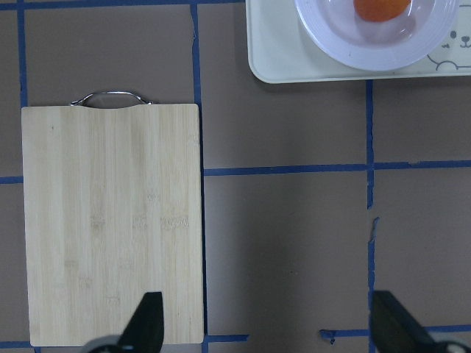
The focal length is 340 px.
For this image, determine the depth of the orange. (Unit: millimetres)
It's roughly 452 millimetres from the lens.
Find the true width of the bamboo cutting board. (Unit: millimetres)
My estimate is 241 millimetres.
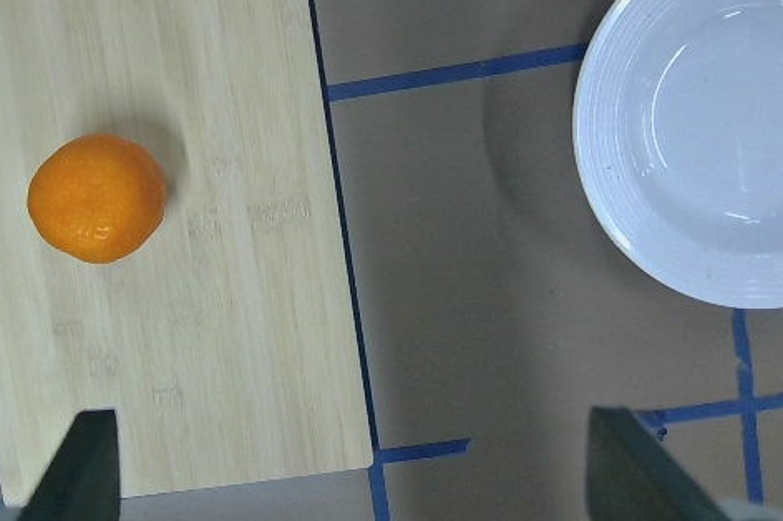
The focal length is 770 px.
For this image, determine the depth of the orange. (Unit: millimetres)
It's roughly 412 millimetres from the lens.
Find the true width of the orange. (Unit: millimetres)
My estimate is 71 millimetres.
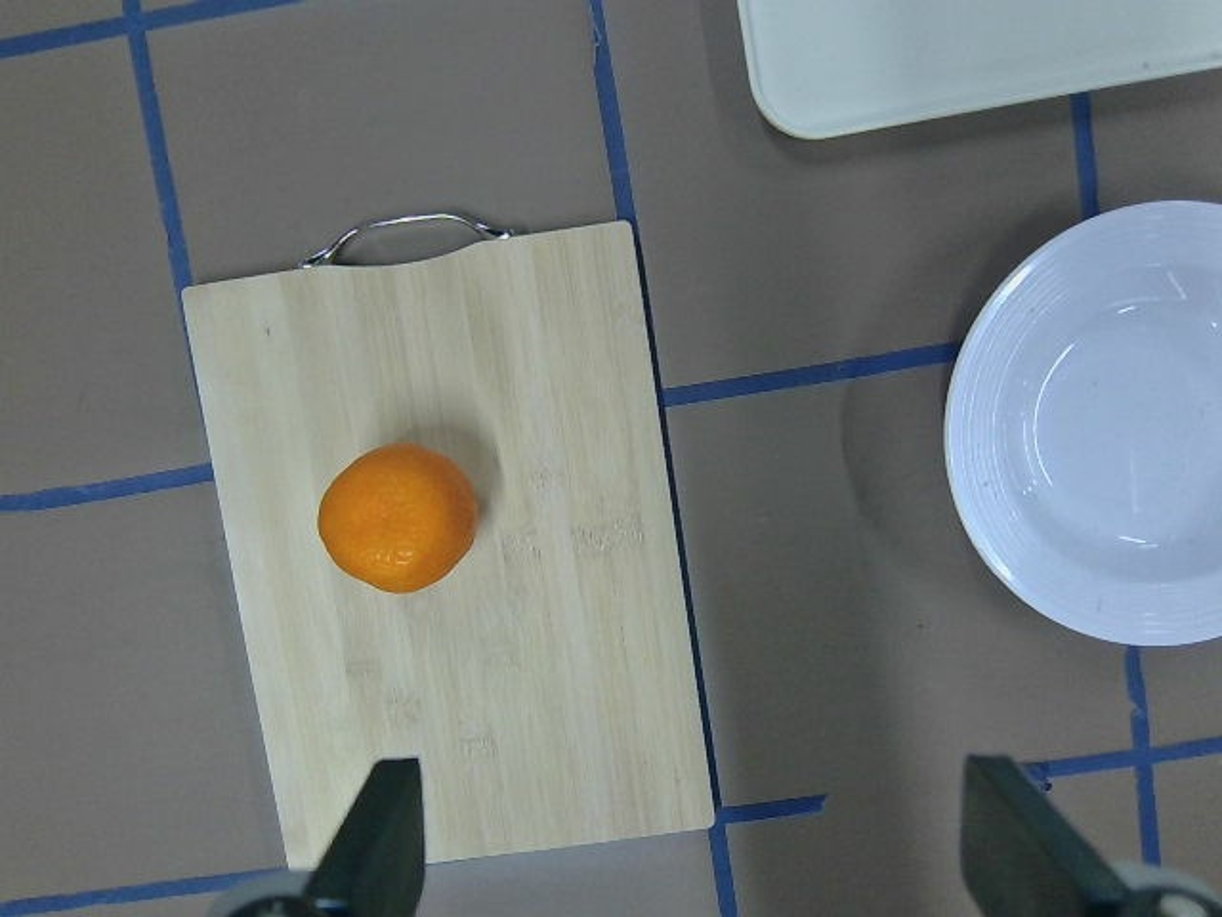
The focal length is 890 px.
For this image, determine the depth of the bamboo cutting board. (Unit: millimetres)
It's roughly 489 millimetres from the lens.
